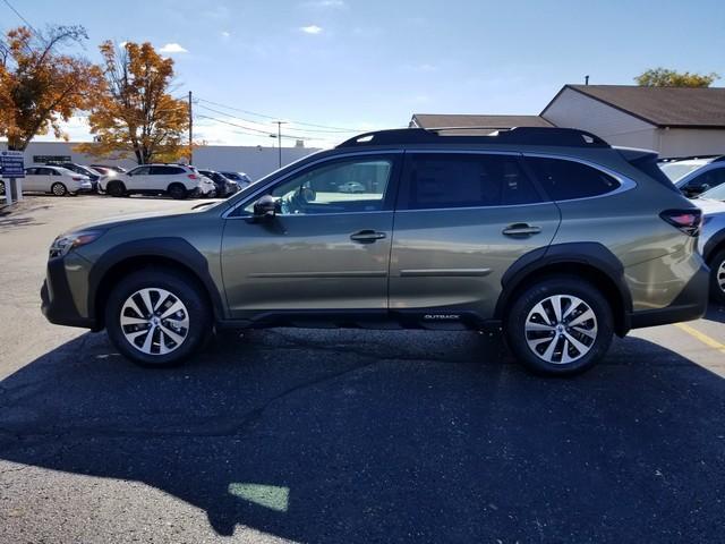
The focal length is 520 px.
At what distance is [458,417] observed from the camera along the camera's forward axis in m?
3.54

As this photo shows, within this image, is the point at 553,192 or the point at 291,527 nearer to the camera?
the point at 291,527

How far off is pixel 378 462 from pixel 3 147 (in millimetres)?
51833

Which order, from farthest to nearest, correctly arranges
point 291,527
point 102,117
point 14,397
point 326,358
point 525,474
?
1. point 102,117
2. point 326,358
3. point 14,397
4. point 525,474
5. point 291,527

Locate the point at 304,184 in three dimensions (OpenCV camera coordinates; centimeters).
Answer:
(-47, -71, 422)

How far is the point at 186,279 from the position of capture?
419 cm

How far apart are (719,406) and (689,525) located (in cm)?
163

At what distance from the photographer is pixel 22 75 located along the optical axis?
60.6 ft

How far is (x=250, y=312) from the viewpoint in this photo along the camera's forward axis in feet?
13.7

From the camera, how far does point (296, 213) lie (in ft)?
13.5

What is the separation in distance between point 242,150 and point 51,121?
99.1ft

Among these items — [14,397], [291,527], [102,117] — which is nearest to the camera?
[291,527]

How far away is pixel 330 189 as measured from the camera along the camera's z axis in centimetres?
424

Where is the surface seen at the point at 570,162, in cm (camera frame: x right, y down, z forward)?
(163, -86, 412)

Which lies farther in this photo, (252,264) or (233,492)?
(252,264)

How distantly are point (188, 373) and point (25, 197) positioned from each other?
23.0m

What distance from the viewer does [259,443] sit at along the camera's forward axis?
3.18 metres

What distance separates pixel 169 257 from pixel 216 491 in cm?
198

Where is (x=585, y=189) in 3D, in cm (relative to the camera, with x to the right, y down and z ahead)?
(173, -64, 407)

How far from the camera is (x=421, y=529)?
8.02ft

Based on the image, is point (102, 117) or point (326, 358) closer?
point (326, 358)

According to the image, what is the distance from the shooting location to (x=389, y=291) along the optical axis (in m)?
4.08

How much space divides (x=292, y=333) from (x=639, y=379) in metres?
3.11
